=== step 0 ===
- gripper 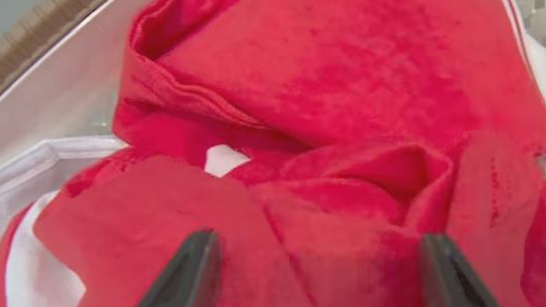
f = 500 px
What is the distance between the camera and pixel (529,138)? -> Maybe 16.5 cm.
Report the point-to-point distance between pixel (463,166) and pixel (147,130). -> approx 11.8 cm
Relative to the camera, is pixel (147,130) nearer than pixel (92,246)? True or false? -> false
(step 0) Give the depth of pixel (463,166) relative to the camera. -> The camera is 14.1 cm from pixel (463,166).
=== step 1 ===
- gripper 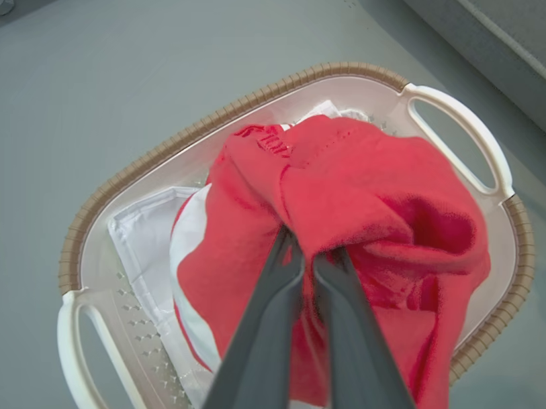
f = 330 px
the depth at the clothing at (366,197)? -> About 8.9 cm from the camera.
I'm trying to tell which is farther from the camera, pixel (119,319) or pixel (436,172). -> Pixel (119,319) is further.
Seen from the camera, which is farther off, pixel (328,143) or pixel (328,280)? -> Pixel (328,143) is more distant.
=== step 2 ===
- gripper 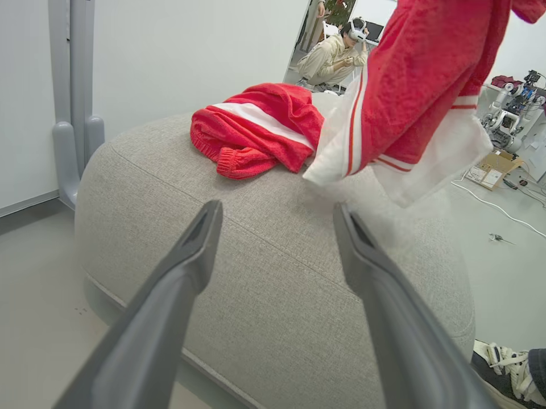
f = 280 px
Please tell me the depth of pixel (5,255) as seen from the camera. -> Approximately 51.6 cm.
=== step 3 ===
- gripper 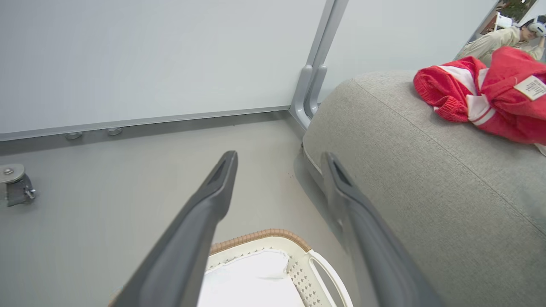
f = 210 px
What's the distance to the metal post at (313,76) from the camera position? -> Around 73.5 cm.
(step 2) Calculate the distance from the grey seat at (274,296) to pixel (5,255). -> About 57.0 cm.
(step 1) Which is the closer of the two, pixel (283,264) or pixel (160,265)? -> Closer: pixel (283,264)
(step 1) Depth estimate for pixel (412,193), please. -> Somewhere near 8.7 cm.
